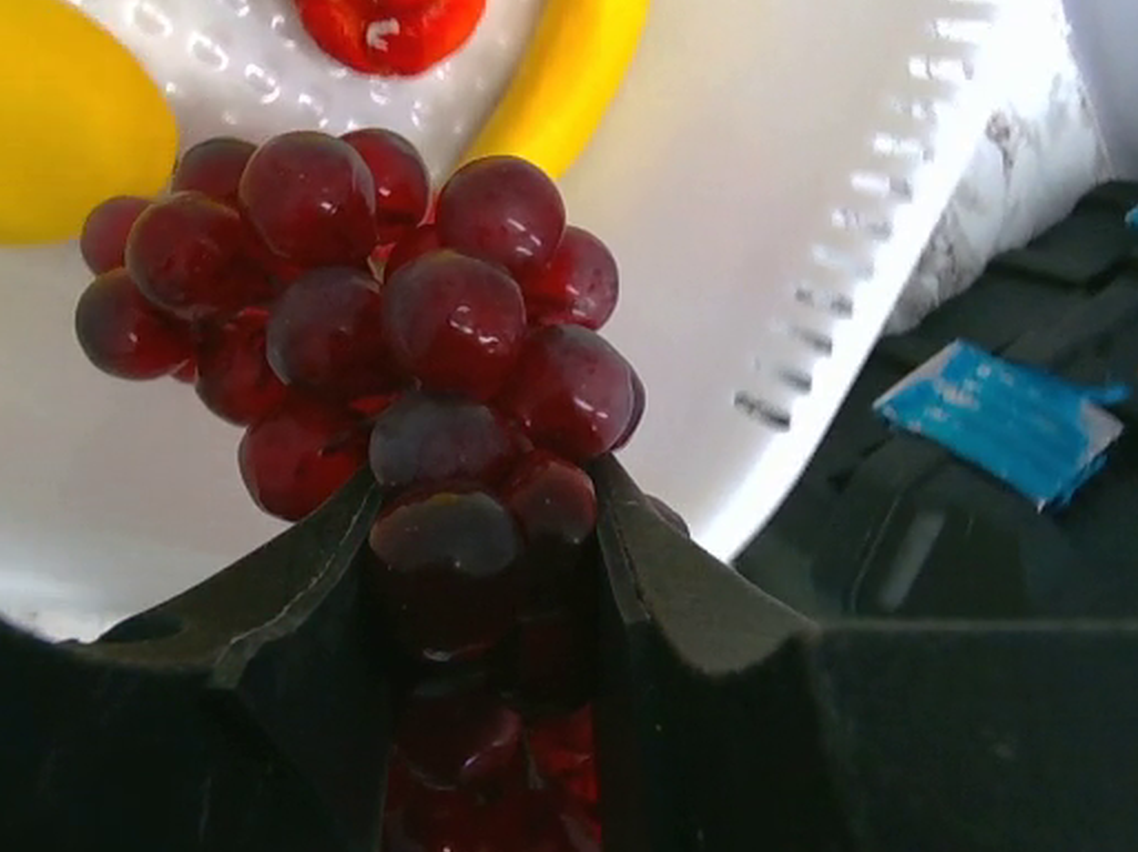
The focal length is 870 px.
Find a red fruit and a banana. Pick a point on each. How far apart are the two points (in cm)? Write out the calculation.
Red fruit: at (127, 336), depth ≈ 14.3 cm
Banana: at (571, 69), depth ≈ 29.5 cm
Gap in the image plane ≈ 12.3 cm
Depth gap = 29.5 − 14.3 = 15.2 cm
Total distance = √(gap in the image plane² + depth gap²) = √(12.3² + 15.2²) = 19.6 cm
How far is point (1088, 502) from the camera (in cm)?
35.3
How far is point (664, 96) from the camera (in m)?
0.303
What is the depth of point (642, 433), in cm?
25.0
